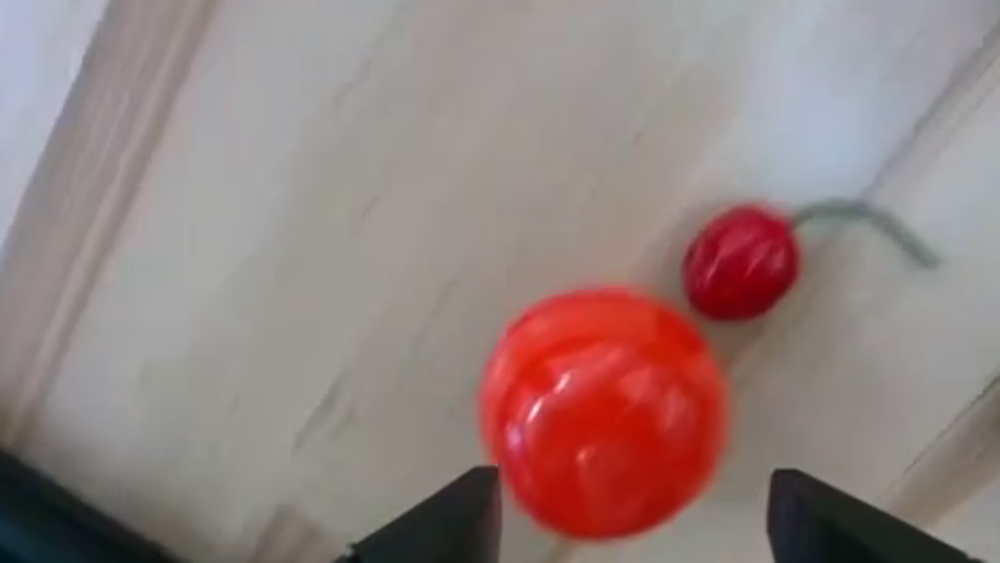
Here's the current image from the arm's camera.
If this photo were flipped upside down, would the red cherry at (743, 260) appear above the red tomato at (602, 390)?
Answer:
no
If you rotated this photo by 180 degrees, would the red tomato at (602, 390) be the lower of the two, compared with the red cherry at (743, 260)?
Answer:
no
